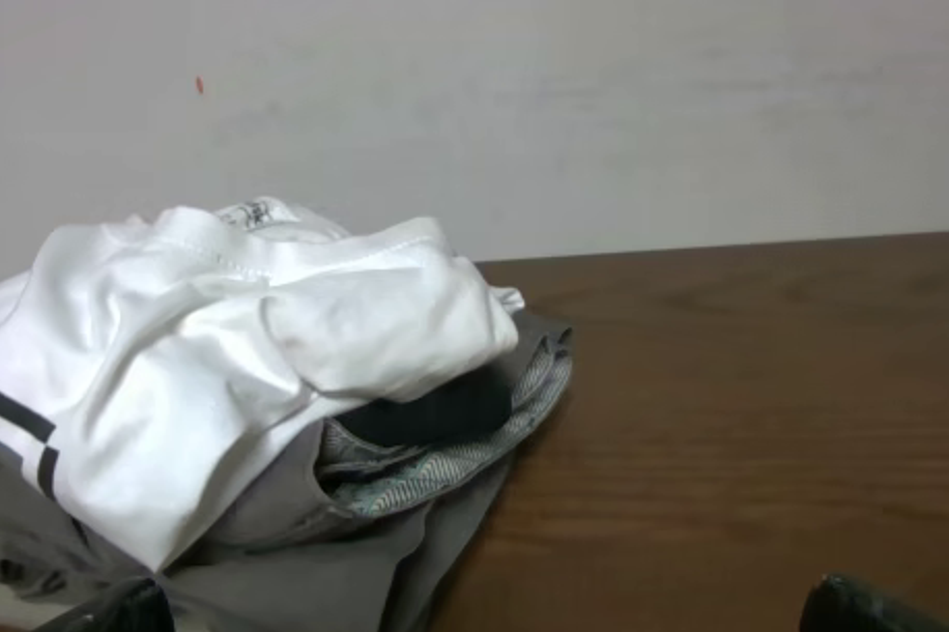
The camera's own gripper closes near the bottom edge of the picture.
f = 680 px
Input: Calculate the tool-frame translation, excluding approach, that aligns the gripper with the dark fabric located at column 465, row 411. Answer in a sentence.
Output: The in-plane displacement from the gripper axis to the dark fabric located at column 465, row 411 amounts to 0.4 in left and 2.7 in down.
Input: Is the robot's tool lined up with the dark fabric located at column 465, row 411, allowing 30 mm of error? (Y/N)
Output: N
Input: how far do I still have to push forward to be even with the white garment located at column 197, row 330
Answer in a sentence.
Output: The forward offset of the white garment located at column 197, row 330 from the gripper's fingertips along the gripper's axis is 6.0 in.
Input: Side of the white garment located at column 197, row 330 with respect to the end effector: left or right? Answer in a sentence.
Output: To center on the white garment located at column 197, row 330, the arm must translate left.
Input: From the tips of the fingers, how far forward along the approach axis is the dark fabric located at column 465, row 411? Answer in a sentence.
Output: The axial distance from the jaws to the dark fabric located at column 465, row 411 is 7.1 in.
